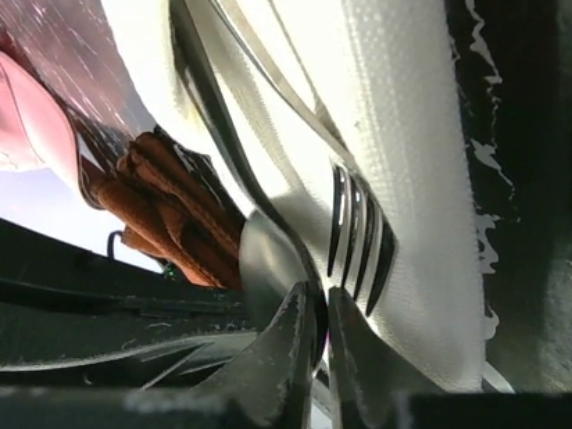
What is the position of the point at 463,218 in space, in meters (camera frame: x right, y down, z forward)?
(0.032, 0.001, 0.096)

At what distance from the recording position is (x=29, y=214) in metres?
0.84

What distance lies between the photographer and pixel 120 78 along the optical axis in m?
0.26

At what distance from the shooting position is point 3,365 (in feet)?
0.55

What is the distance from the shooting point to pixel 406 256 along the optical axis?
0.10 m

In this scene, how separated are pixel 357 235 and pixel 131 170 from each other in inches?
7.47

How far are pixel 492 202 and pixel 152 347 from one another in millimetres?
131

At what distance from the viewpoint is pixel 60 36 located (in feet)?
1.02

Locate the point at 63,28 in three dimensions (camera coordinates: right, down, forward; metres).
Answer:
(-0.114, -0.096, 0.289)

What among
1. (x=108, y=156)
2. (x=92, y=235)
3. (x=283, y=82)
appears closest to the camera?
(x=283, y=82)

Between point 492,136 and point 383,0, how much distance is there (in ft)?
0.10

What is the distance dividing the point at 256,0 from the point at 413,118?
0.04 m

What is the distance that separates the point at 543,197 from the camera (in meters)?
0.08

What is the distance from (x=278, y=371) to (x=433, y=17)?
5.6 cm

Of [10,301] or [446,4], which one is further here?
[10,301]

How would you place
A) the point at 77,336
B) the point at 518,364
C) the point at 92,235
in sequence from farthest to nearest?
the point at 92,235 → the point at 77,336 → the point at 518,364

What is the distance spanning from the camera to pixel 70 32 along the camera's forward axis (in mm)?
279

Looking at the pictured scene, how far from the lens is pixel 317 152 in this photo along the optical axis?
114mm

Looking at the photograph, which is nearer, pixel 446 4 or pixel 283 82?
pixel 446 4

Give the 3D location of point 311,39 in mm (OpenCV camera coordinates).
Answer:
(4, -26, 83)

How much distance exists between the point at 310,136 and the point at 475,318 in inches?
2.08

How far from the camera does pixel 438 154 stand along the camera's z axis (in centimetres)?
8.4
